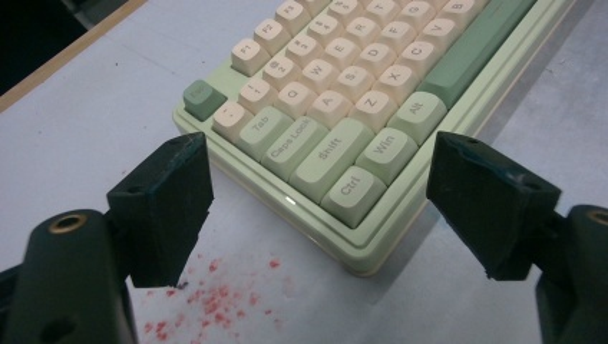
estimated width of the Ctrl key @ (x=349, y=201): 22 mm.
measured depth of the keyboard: 154 mm.
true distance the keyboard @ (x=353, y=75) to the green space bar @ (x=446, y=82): 43 mm.
